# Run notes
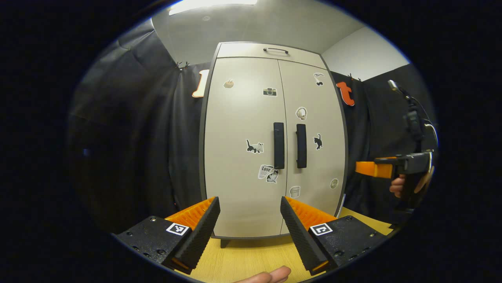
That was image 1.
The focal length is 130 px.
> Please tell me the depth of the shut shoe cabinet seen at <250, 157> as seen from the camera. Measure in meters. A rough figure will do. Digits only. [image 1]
0.36
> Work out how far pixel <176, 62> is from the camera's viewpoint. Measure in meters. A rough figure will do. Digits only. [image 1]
0.70
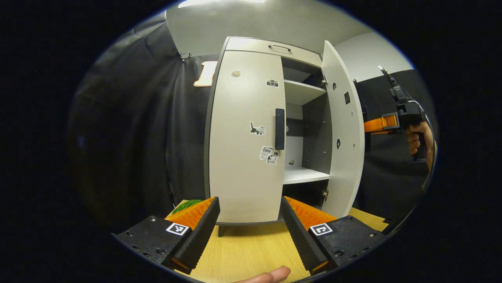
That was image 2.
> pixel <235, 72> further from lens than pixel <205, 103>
No
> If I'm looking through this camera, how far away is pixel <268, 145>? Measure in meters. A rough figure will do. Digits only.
0.40
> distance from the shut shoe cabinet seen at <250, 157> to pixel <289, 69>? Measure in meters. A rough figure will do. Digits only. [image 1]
0.41
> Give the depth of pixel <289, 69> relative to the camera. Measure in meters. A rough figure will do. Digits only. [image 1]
0.40
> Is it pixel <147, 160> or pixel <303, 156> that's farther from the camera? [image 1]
pixel <147, 160>
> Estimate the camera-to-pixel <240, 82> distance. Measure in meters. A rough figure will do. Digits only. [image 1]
0.38
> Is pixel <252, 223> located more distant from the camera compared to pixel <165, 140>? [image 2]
No
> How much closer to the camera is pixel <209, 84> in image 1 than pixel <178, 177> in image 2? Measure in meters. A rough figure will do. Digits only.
0.40
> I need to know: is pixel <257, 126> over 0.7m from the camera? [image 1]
No
